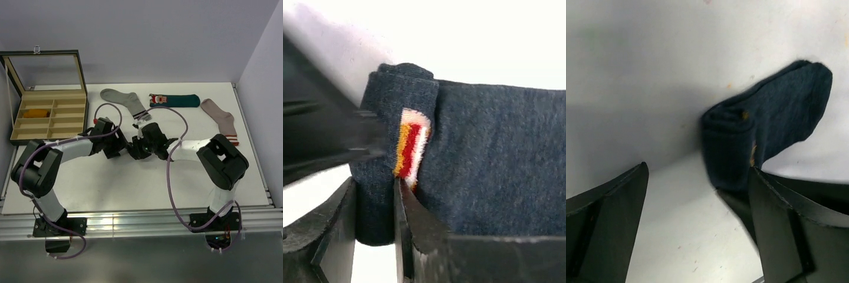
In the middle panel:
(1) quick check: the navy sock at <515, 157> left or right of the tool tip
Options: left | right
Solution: right
